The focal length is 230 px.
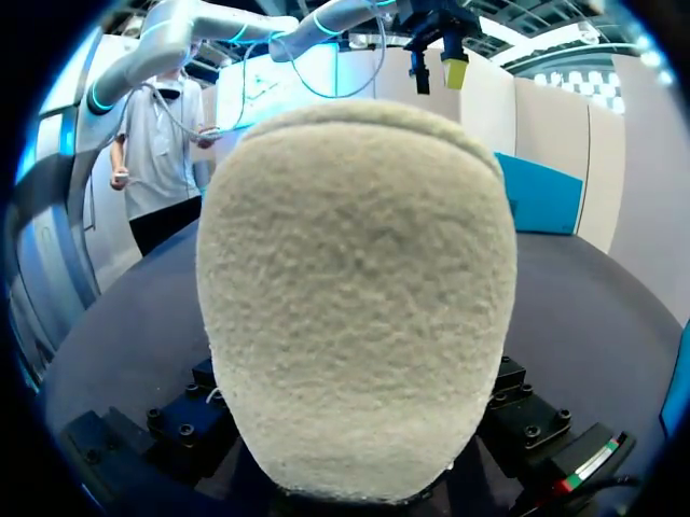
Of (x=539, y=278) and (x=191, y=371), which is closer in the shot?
(x=191, y=371)

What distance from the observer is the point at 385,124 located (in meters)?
0.04

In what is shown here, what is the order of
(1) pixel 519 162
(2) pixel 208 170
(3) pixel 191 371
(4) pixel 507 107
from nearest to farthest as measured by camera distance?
(3) pixel 191 371, (1) pixel 519 162, (4) pixel 507 107, (2) pixel 208 170

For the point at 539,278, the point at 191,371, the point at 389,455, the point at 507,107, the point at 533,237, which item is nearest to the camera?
the point at 389,455

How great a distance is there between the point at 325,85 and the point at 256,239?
1.82 meters

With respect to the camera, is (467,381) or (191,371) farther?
(191,371)

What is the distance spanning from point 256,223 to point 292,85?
188.1cm

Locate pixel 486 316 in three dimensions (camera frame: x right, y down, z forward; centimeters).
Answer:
(2.6, 1.0, 4.1)

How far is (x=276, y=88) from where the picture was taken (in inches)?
49.67

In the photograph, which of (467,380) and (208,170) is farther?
(208,170)

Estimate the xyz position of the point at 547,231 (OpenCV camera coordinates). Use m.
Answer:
(0.403, -0.074, 0.364)

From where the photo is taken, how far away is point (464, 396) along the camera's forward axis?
43mm

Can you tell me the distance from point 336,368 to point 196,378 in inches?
2.59

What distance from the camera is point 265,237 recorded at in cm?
3.7

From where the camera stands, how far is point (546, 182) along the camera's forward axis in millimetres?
312

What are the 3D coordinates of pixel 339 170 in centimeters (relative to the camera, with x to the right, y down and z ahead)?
(-0.3, -1.5, 3.5)

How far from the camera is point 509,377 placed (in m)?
0.06

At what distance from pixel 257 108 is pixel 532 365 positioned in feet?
6.59

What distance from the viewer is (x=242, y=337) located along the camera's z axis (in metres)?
0.04

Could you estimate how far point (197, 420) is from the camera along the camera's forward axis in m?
0.04

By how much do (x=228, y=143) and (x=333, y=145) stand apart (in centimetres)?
222.5

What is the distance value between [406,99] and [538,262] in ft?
5.72

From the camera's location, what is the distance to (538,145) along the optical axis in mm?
1376
